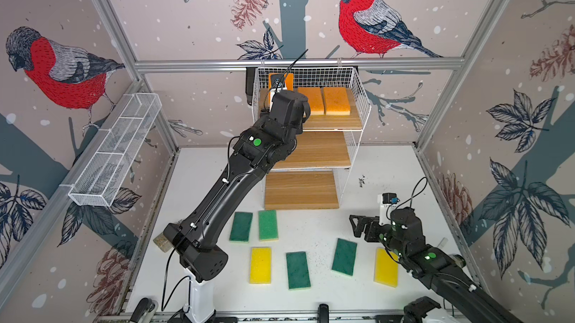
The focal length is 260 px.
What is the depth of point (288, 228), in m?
0.96
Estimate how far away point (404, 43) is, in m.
0.92
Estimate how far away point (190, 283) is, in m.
0.55
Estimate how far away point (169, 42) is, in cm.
90.6
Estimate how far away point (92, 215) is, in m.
0.76
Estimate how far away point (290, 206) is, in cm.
100.8
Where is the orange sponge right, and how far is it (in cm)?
(336, 102), 74.5 cm
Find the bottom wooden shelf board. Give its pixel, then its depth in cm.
(284, 190), 105.9 cm
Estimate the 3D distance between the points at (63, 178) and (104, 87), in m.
0.33
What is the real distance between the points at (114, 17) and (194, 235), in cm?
79.0
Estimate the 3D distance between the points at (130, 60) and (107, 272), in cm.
71.7
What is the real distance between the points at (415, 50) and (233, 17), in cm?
65.0
